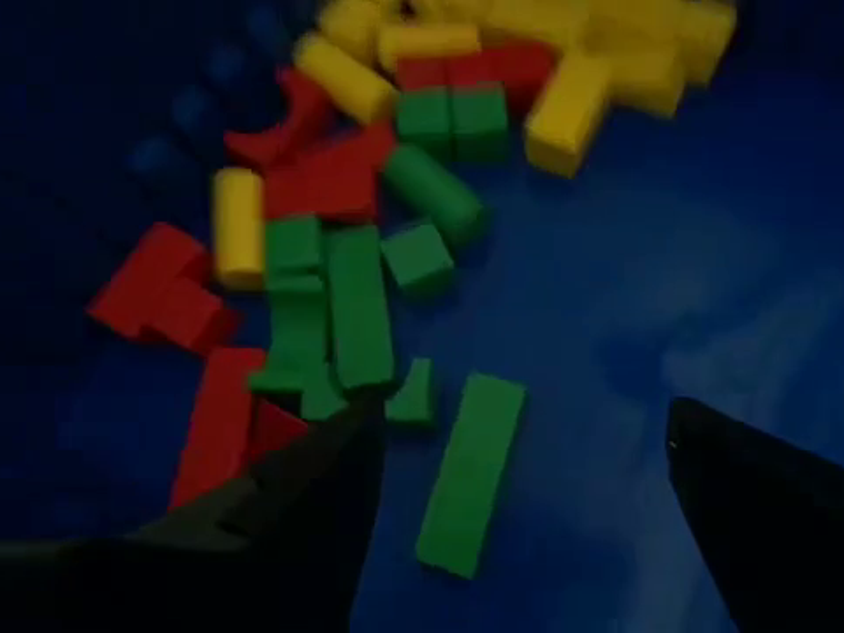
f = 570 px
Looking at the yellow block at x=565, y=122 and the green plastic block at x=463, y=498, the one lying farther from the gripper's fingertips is the yellow block.
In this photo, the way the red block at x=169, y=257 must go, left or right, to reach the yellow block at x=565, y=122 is right.
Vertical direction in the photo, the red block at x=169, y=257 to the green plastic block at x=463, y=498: down.
